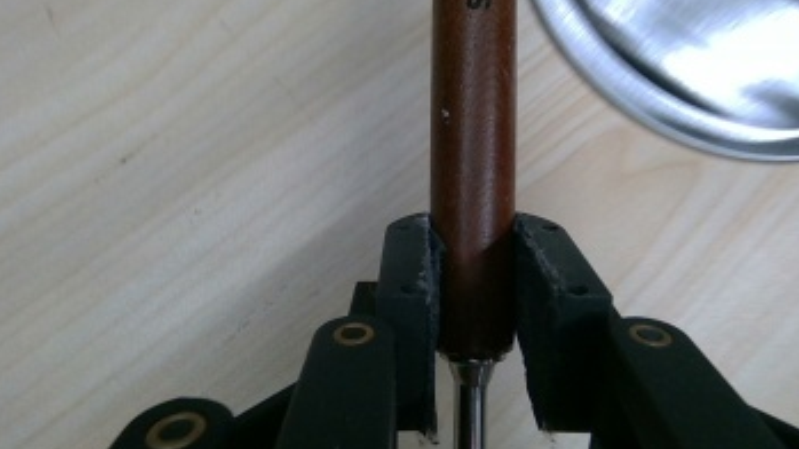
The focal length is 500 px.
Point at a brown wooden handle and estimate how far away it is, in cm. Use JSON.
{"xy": [472, 37], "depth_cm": 9.4}
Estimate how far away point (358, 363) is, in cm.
6.5
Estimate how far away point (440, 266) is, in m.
0.094
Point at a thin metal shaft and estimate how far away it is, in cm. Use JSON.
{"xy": [472, 369], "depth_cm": 9.5}
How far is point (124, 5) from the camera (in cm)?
15.4
